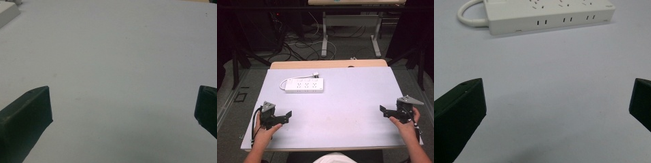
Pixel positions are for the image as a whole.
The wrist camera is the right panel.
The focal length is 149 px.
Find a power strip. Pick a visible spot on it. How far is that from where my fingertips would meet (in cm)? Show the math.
Where the fingertips would meet: at (561, 90), depth: about 11.2 cm
Power strip: at (546, 14), depth: about 21.9 cm
Ahead = object depth - fingertip depth = 21.9 - 11.2 = 10.7 cm
Right of the fingertips: about -1.1 cm
Down from the fingertips: about -10.7 cm
Total distance = sqrt(ahead^2 + right^2 + down^2) = sqrt(10.7^2 + (-1.1)^2 + (-10.7)^2) = 15.2 cm
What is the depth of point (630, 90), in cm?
18.5
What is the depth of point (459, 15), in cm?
22.1
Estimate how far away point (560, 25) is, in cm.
24.0
